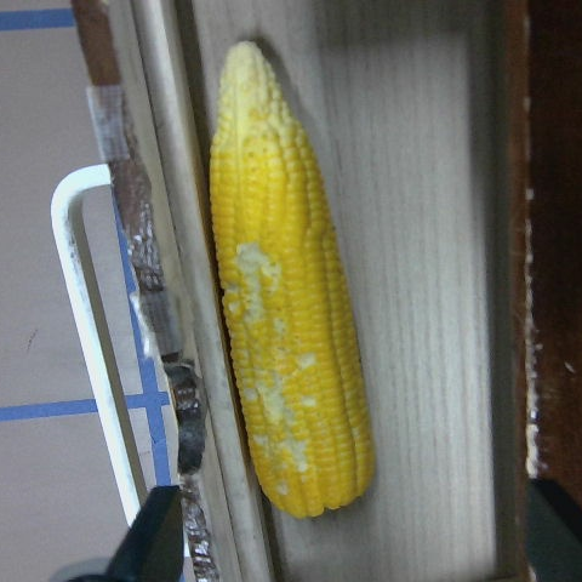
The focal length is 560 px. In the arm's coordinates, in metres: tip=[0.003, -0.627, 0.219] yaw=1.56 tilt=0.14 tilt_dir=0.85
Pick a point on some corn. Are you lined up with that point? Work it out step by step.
Corn: at (286, 302)
Spot straight below the gripper: (324, 417)
Offset right in the picture ≈ -0.012 m
Offset up in the picture ≈ 0.045 m
Picture right, in the arm's axes = (cos(yaw), sin(yaw)) = (cos(1.56), sin(1.56)) = (0.011, 1.000)
Picture up, in the arm's axes = (-sin(yaw), cos(yaw)) = (-1.000, 0.011)
Move = offset right × picture right + offset up × picture up = -0.012 × (0.011, 1.000) + 0.045 × (-1.000, 0.011) = (-0.045, -0.012) m
Goal = tip + move = (0.003, -0.627) + (-0.045, -0.012) = (-0.042, -0.639) m
Distance to move = √((-0.045)² + (-0.012)²) = 0.047 m
Lined up (within 0.02 m)? 0.047 ≥ 0.02, so no
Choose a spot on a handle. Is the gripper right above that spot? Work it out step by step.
Handle: at (68, 229)
Spot straight below the gripper: (324, 417)
Offset right in the picture ≈ -0.090 m
Offset up in the picture ≈ 0.072 m
Picture right, in the arm's axes = (cos(yaw), sin(yaw)) = (cos(1.56), sin(1.56)) = (0.011, 1.000)
Picture up, in the arm's axes = (-sin(yaw), cos(yaw)) = (-1.000, 0.011)
Move = offset right × picture right + offset up × picture up = -0.090 × (0.011, 1.000) + 0.072 × (-1.000, 0.011) = (-0.073, -0.089) m
Goal = tip + move = (0.003, -0.627) + (-0.073, -0.089) = (-0.070, -0.716) m
Distance to move = √((-0.073)² + (-0.089)²) = 0.115 m
Lined up (within 0.02 m)? 0.115 ≥ 0.02, so no
